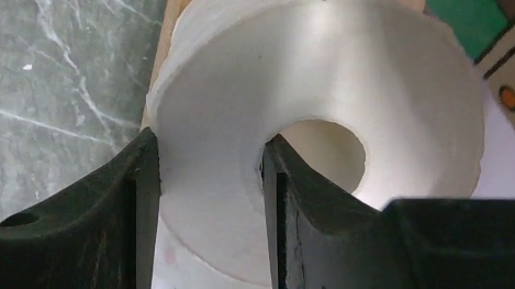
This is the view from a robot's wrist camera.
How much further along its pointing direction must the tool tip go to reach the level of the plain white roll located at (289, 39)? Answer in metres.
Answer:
About 0.006 metres.
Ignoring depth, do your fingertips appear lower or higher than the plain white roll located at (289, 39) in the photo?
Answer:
Lower.
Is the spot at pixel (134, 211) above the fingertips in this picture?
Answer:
No.
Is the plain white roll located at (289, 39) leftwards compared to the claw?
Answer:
No
